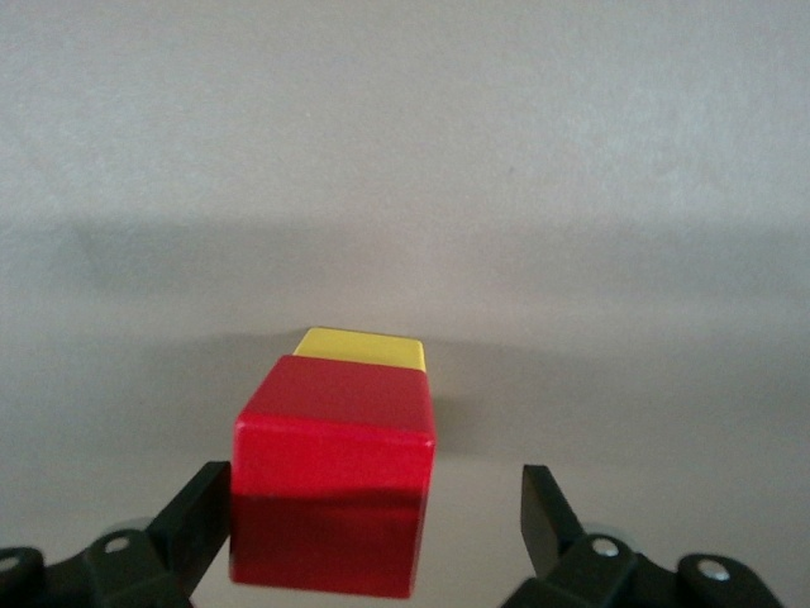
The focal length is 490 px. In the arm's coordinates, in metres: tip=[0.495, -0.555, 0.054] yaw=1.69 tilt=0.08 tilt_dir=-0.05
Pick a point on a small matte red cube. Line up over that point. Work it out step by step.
Small matte red cube: at (334, 489)
Where the gripper would land: (378, 495)
Offset right in the image ≈ -0.008 m
Offset up in the image ≈ 0.020 m
Image right, in the arm's axes = (cos(yaw), sin(yaw)) = (cos(1.69), sin(1.69)) = (-0.119, 0.993)
Image up, in the arm's axes = (-sin(yaw), cos(yaw)) = (-0.993, -0.119)
Move = offset right × image right + offset up × image up = -0.008 × (-0.119, 0.993) + 0.020 × (-0.993, -0.119) = (-0.019, -0.010) m
Goal = tip + move = (0.495, -0.555) + (-0.019, -0.010) = (0.476, -0.565) m
Distance to move = √((-0.019)² + (-0.010)²) = 0.021 m
Lined up before the move (within 0.02 m)? 0.021 ≥ 0.02, so no
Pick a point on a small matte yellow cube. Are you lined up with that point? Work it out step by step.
Small matte yellow cube: at (362, 347)
Where the gripper would land: (378, 495)
Offset right in the image ≈ -0.007 m
Offset up in the image ≈ 0.041 m
Image right, in the arm's axes = (cos(yaw), sin(yaw)) = (cos(1.69), sin(1.69)) = (-0.119, 0.993)
Image up, in the arm's axes = (-sin(yaw), cos(yaw)) = (-0.993, -0.119)
Move = offset right × image right + offset up × image up = -0.007 × (-0.119, 0.993) + 0.041 × (-0.993, -0.119) = (-0.040, -0.012) m
Goal = tip + move = (0.495, -0.555) + (-0.040, -0.012) = (0.455, -0.567) m
Distance to move = √((-0.040)² + (-0.012)²) = 0.042 m
Lined up (within 0.02 m)? 0.042 ≥ 0.02, so no
